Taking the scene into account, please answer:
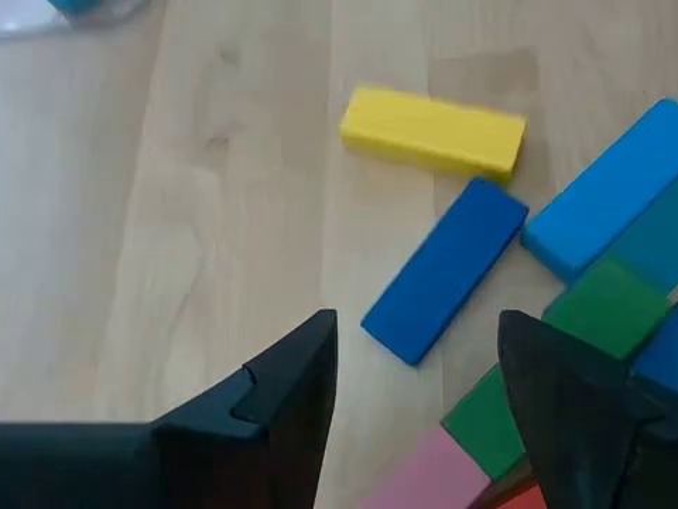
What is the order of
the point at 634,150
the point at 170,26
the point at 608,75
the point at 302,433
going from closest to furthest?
the point at 302,433
the point at 634,150
the point at 608,75
the point at 170,26

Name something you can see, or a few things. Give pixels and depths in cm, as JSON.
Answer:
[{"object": "dark blue bar", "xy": [445, 272], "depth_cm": 16.2}]

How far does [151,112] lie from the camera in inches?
9.25

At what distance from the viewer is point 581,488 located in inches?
2.68

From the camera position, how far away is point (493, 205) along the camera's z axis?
16.6cm

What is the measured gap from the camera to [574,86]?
186 millimetres

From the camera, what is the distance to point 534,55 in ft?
0.641

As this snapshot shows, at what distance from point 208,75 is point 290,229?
0.323 feet

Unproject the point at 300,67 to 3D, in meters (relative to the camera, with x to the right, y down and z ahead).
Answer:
(-0.018, -0.090, 0.223)

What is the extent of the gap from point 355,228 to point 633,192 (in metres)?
0.104

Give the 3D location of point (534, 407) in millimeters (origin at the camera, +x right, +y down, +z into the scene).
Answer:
(37, 29, 83)

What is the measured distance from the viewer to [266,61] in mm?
229

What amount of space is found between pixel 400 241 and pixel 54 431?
0.153m

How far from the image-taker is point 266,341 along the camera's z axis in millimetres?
182

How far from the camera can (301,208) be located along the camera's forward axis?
7.78 inches

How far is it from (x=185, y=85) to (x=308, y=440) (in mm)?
207

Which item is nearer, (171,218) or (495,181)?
(495,181)

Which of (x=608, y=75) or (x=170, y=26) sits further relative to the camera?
(x=170, y=26)
